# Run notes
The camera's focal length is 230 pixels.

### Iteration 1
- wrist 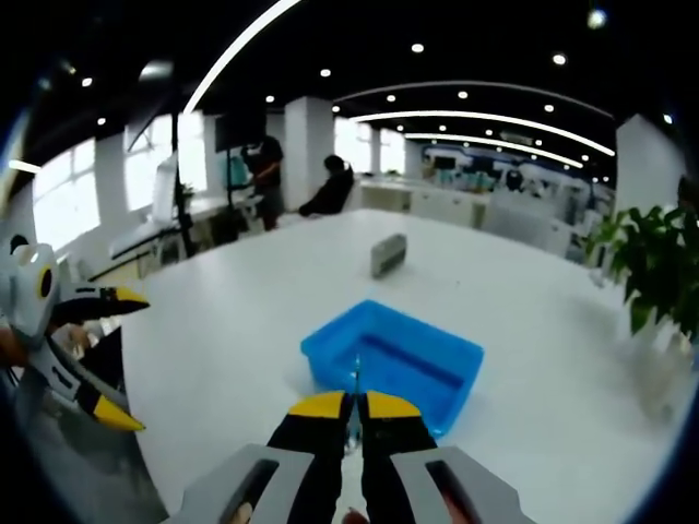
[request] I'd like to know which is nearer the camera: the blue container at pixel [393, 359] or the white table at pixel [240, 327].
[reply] Pretty sure it's the blue container.

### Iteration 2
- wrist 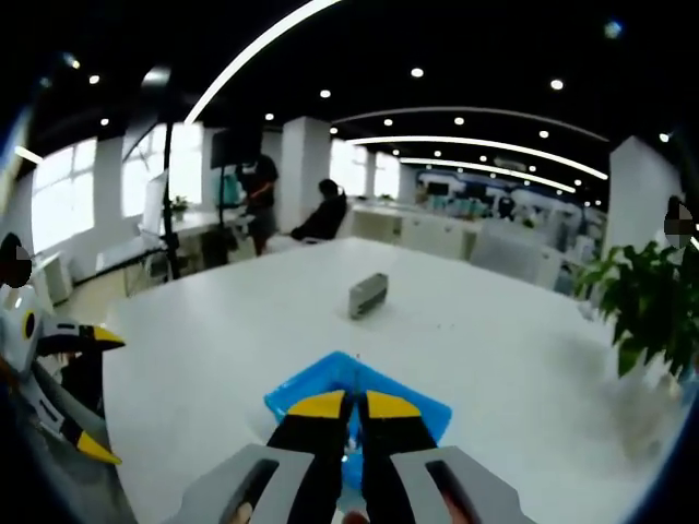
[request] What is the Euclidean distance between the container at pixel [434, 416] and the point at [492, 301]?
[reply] About 48.6 centimeters.
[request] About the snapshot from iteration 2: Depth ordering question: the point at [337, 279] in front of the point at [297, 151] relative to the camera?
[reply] Yes.
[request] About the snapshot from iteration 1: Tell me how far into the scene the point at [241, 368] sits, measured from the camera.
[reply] 26.1 centimeters or so.
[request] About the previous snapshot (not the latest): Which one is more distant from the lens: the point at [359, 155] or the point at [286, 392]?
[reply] That would be the point at [359, 155].
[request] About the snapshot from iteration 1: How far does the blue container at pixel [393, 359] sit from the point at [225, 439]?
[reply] They're about 22.4 centimeters apart.
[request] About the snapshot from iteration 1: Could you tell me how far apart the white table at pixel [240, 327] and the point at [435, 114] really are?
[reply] It comes to 476.0 centimeters.
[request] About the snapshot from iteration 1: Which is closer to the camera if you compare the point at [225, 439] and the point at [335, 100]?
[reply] The point at [225, 439], it seems.
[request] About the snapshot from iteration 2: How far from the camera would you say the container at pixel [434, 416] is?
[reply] 21.3 centimeters, roughly.
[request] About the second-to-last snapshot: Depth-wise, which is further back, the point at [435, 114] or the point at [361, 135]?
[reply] The point at [361, 135] is the farther one.
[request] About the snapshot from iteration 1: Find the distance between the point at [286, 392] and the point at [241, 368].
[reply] Estimated: 7.5 centimeters.
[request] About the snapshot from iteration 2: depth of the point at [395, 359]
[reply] I'd say 36.3 centimeters.
